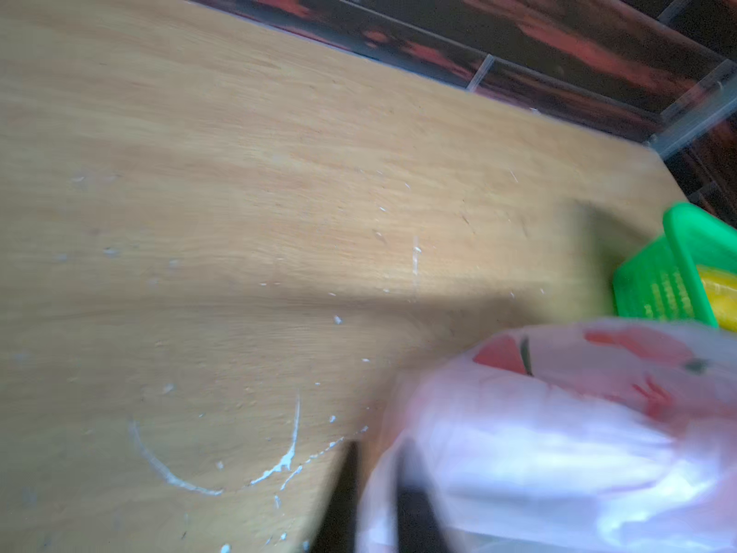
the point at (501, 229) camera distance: 14.8 in
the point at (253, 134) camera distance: 12.3 in
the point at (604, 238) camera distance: 17.4 in
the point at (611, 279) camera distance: 16.0 in
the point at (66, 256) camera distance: 8.4 in
